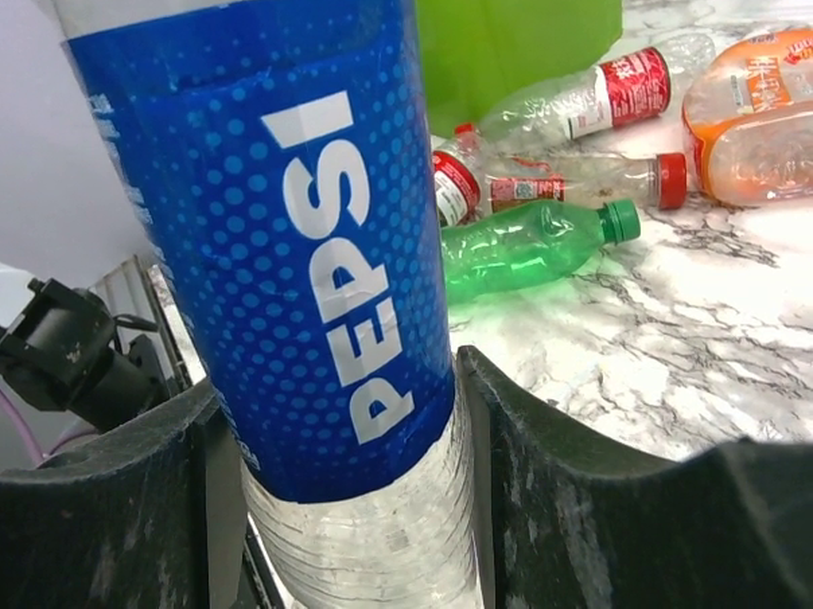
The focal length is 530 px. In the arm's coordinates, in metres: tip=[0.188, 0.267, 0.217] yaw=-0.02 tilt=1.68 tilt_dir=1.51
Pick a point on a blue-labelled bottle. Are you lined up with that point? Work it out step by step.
Blue-labelled bottle: at (255, 92)
Spot straight below the gripper: (524, 583)
Offset right in the image ≈ 0.025 m (measured parallel to the ground, though from here the point appears left of the landing spot)
Offset up in the image ≈ -0.033 m (measured parallel to the ground, though from here the point appears above the landing spot)
Image right, in the arm's axes = (cos(yaw), sin(yaw)) = (cos(-0.02), sin(-0.02)) = (1.000, -0.020)
Image up, in the arm's axes = (-sin(yaw), cos(yaw)) = (0.020, 1.000)
Move = offset right * image right + offset up * image up = 0.025 * (1.000, -0.020) + (-0.033) * (0.020, 1.000) = (0.024, -0.034) m
Target = tip + move = (0.188, 0.267) + (0.024, -0.034) = (0.212, 0.233) m
Length of the move = sqrt(0.024^2 + (-0.034)^2) = 0.042 m
Lined up (within 0.02 m)? 0.042 >= 0.02, so no
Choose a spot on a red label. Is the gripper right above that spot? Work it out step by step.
Red label: at (638, 77)
Spot straight below the gripper: (524, 583)
Offset right in the image ≈ 0.181 m
Offset up in the image ≈ 0.353 m
Image right, in the arm's axes = (cos(yaw), sin(yaw)) = (cos(-0.02), sin(-0.02)) = (1.000, -0.020)
Image up, in the arm's axes = (-sin(yaw), cos(yaw)) = (0.020, 1.000)
Move = offset right * image right + offset up * image up = 0.181 * (1.000, -0.020) + 0.353 * (0.020, 1.000) = (0.188, 0.349) m
Target = tip + move = (0.188, 0.267) + (0.188, 0.349) = (0.376, 0.616) m
Length of the move = sqrt(0.188^2 + 0.349^2) = 0.396 m
Lined up (within 0.02 m)? 0.396 >= 0.02, so no
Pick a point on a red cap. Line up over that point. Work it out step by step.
Red cap: at (670, 164)
Spot straight below the gripper: (524, 583)
Offset right in the image ≈ 0.164 m
Offset up in the image ≈ 0.241 m
Image right, in the arm's axes = (cos(yaw), sin(yaw)) = (cos(-0.02), sin(-0.02)) = (1.000, -0.020)
Image up, in the arm's axes = (-sin(yaw), cos(yaw)) = (0.020, 1.000)
Move = offset right * image right + offset up * image up = 0.164 * (1.000, -0.020) + 0.241 * (0.020, 1.000) = (0.169, 0.238) m
Target = tip + move = (0.188, 0.267) + (0.169, 0.238) = (0.357, 0.505) m
Length of the move = sqrt(0.169^2 + 0.238^2) = 0.292 m
Already lined up (within 0.02 m)? 0.292 >= 0.02, so no
